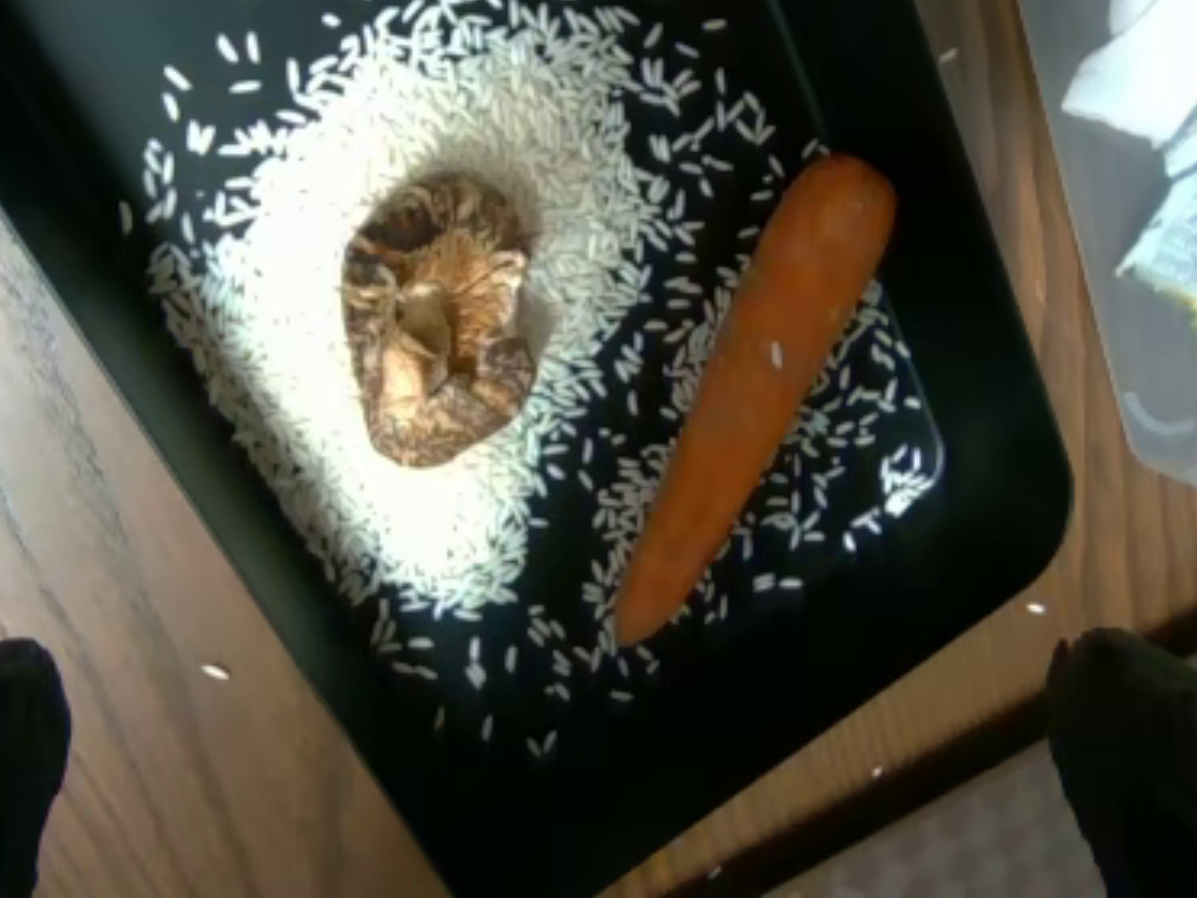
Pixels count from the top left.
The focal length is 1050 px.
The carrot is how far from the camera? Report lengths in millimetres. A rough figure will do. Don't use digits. Two hundred fifty-two millimetres.
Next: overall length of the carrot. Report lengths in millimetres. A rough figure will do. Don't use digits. One hundred thirty-seven millimetres.
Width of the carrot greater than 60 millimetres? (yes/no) No.
